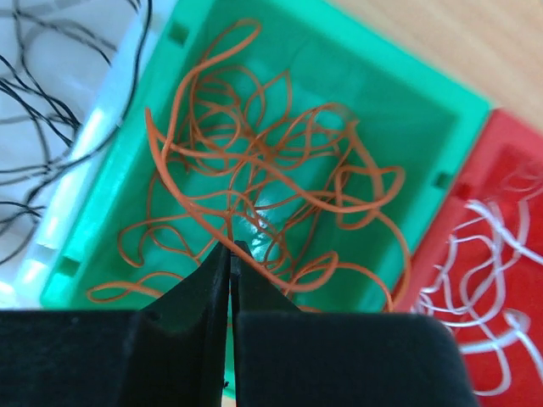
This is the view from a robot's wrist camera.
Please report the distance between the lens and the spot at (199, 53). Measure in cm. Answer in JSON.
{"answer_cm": 13.6}
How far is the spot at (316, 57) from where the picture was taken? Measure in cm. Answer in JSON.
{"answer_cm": 14.7}
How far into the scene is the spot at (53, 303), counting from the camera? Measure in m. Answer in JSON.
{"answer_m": 0.125}
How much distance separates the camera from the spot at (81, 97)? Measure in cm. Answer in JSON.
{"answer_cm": 18.1}
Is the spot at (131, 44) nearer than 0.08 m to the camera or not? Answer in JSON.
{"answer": false}
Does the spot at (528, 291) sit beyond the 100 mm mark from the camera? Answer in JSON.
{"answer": true}
